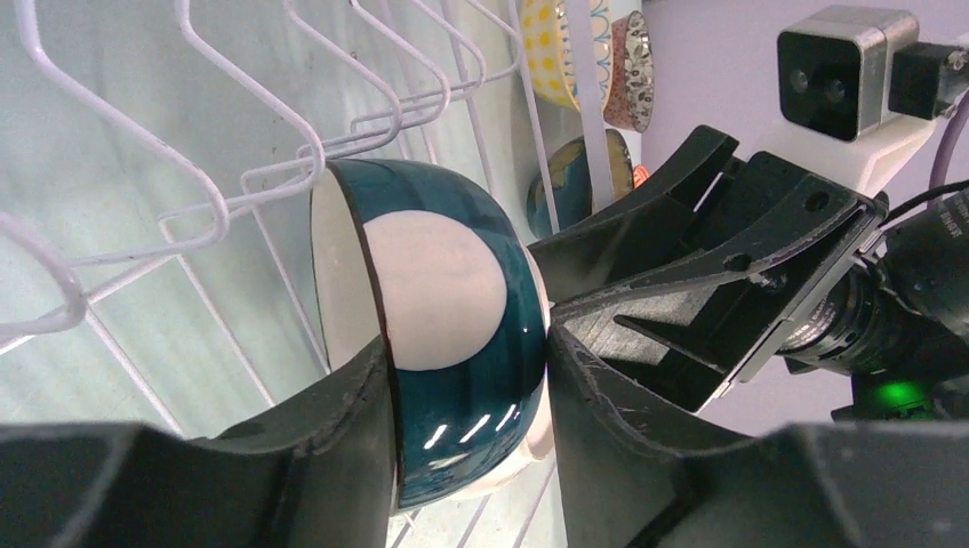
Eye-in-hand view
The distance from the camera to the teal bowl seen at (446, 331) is 12.2cm.
